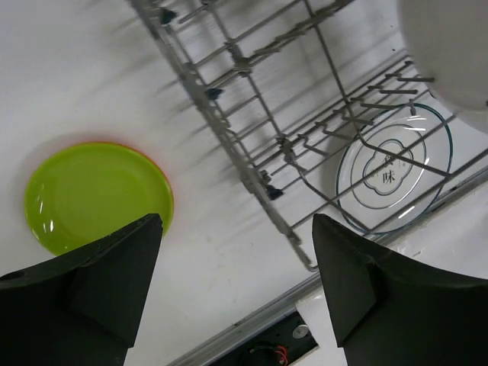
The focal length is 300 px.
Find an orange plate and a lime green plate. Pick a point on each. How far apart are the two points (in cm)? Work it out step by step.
Orange plate: at (170, 200), depth ≈ 35.1 cm
Lime green plate: at (97, 195), depth ≈ 33.6 cm
Difference across the image ≈ 7.9 cm
Depth difference = 35.1 - 33.6 = 1.5 cm
Total distance = sqrt(difference across the image^2 + depth difference^2) = sqrt(7.9^2 + 1.5^2) = 8.0 cm
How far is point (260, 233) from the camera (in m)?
0.423
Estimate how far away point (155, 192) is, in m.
0.348
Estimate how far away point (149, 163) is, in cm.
33.2
